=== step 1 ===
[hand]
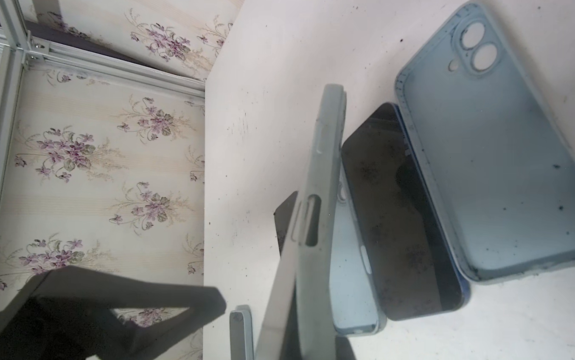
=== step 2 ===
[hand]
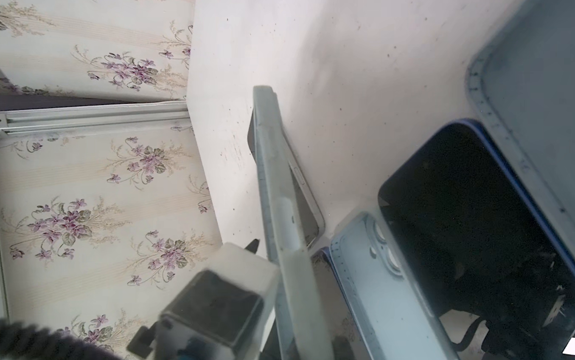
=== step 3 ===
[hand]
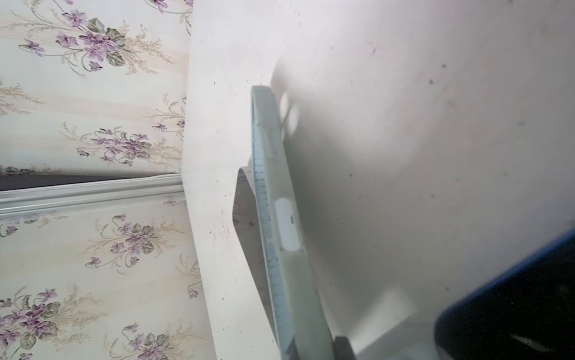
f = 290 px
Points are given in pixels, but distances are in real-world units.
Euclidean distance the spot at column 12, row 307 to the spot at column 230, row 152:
53.9 centimeters.
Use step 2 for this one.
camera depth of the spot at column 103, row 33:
56.3 centimeters.
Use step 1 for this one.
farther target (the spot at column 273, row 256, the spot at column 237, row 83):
The spot at column 237, row 83.
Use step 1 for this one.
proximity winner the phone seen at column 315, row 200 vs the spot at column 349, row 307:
The phone seen at column 315, row 200.
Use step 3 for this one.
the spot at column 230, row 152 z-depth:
29.9 centimeters.
